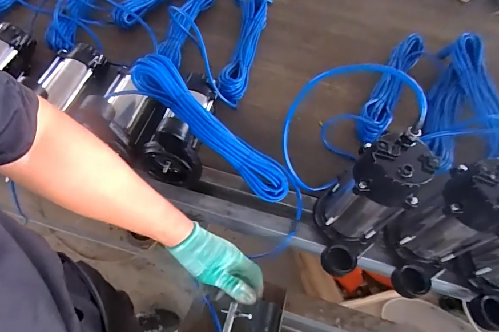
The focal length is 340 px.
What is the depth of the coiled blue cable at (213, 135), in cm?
65.2
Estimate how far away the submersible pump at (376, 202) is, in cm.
55.3
